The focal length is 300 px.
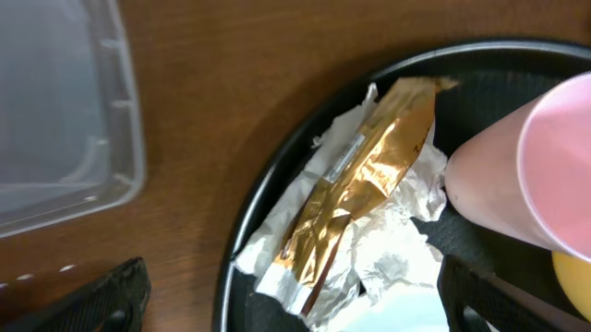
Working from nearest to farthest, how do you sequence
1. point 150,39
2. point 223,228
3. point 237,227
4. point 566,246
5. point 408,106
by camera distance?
point 566,246, point 408,106, point 237,227, point 223,228, point 150,39

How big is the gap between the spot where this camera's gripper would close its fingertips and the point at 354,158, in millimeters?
77

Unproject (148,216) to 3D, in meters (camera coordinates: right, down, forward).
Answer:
(-0.103, 0.034, 0.207)

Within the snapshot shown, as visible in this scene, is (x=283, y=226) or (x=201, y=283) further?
(x=201, y=283)

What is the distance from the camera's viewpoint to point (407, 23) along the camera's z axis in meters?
0.22

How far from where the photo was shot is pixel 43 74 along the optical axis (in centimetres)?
21.8

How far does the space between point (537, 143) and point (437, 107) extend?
84 millimetres

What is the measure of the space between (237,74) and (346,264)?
0.495 ft

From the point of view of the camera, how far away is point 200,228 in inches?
8.06

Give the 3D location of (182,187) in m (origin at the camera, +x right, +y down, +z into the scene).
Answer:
(-0.080, 0.015, 0.209)

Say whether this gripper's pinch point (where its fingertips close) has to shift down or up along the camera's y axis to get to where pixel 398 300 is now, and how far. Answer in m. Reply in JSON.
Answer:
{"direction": "down", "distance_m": 0.048}

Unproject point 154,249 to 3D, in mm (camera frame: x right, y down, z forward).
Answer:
(-97, 56, 204)

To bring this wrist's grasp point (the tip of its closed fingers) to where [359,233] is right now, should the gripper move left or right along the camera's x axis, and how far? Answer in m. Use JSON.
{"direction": "right", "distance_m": 0.037}

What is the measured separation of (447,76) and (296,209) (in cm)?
14.1

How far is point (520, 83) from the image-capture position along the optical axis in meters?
0.21

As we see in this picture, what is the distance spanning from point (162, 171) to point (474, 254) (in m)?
0.22

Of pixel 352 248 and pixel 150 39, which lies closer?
pixel 352 248

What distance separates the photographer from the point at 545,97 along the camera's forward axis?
0.12 metres

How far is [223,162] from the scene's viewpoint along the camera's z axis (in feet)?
0.69

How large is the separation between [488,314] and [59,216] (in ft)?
0.82

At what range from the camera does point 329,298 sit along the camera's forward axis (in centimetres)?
17.0

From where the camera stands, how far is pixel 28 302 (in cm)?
20.1

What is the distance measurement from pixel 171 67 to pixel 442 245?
22.9cm

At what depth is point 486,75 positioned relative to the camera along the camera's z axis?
0.21 m

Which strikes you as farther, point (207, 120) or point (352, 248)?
point (207, 120)

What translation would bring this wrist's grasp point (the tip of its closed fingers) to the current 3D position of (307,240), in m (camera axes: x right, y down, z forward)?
(0.007, 0.004, 0.061)

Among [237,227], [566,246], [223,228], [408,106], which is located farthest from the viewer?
[223,228]
